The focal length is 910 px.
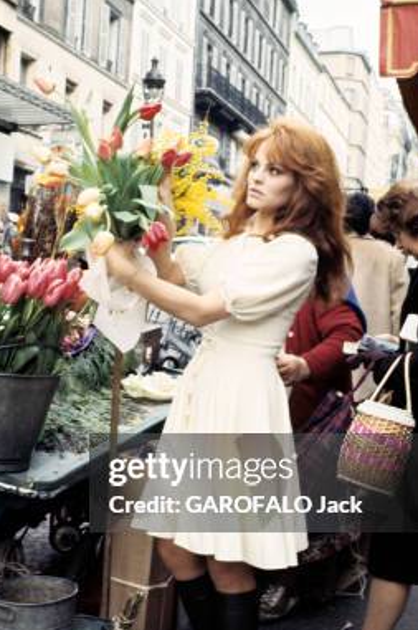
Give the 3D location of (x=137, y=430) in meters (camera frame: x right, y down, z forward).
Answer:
(-0.27, 0.45, 3.49)

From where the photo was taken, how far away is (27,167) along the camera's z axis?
21868mm

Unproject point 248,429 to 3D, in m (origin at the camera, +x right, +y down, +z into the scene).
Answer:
(0.11, 0.33, 2.64)

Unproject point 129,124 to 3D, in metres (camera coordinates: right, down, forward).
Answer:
(-0.22, -0.53, 2.51)

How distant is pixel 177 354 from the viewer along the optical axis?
26.0 ft

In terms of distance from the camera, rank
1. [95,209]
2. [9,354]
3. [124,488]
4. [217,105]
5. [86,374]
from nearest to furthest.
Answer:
[95,209], [9,354], [124,488], [86,374], [217,105]

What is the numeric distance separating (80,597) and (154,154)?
1.98 m

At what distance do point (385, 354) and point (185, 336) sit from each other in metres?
5.55

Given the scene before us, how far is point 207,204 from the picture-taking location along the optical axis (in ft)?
9.97

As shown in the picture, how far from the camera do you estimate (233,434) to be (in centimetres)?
264

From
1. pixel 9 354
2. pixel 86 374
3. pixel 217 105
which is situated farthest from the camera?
pixel 217 105

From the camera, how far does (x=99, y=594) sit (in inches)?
142

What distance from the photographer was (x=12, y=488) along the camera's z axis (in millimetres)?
2529

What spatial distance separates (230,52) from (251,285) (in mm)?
39387

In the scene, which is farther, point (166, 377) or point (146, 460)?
point (166, 377)

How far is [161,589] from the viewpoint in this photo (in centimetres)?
324

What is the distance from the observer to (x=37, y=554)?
4.81m

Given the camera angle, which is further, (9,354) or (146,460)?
(146,460)

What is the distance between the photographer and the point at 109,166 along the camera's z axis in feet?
7.71

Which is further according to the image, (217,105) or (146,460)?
(217,105)

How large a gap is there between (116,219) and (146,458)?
4.02ft

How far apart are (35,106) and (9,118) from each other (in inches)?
73.1

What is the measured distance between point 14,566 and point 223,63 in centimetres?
3805
